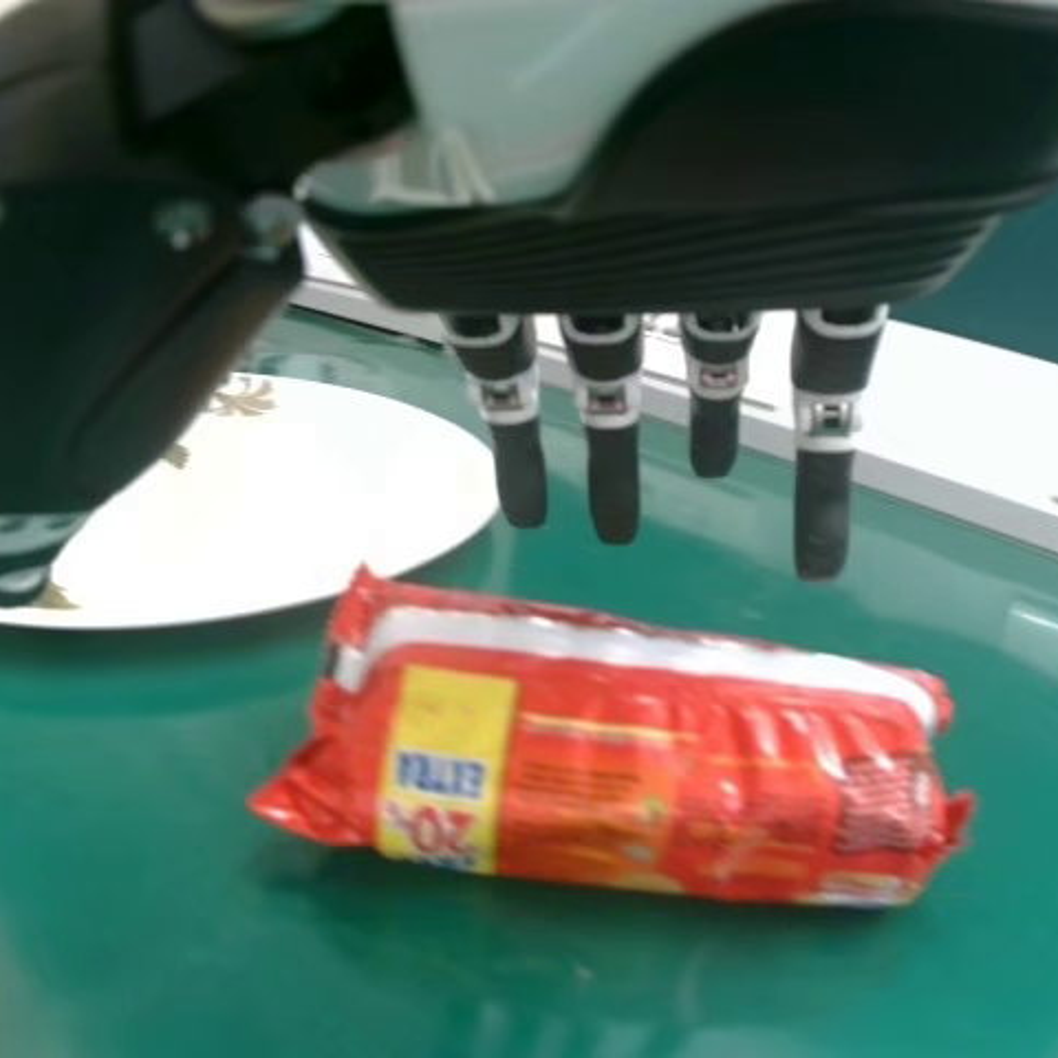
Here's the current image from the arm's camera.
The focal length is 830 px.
Input: Tell me how wide the red foil biscuit packet is. Measure in centimeters.
Output: 5.4
Input: Find the distance between the red foil biscuit packet and the camera. Measure in centimeters.
Output: 15.1
Input: Let me know the depth of the plate. Measure in centimeters.
Output: 35.2
